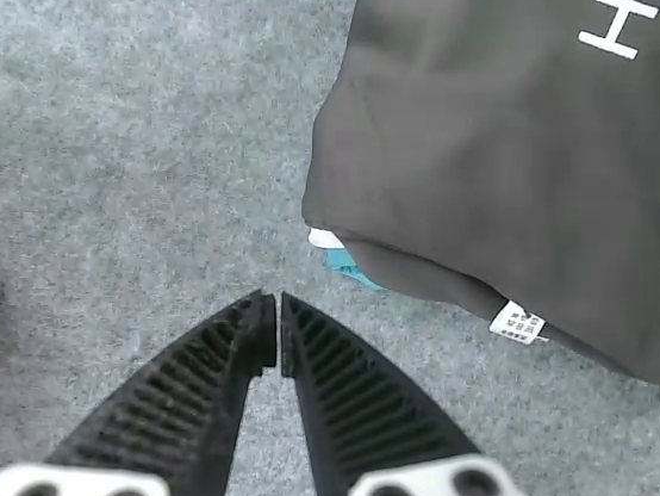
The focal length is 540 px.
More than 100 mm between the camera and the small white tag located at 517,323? Yes
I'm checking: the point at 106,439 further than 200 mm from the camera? No
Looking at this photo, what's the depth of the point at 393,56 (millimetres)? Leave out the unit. 161
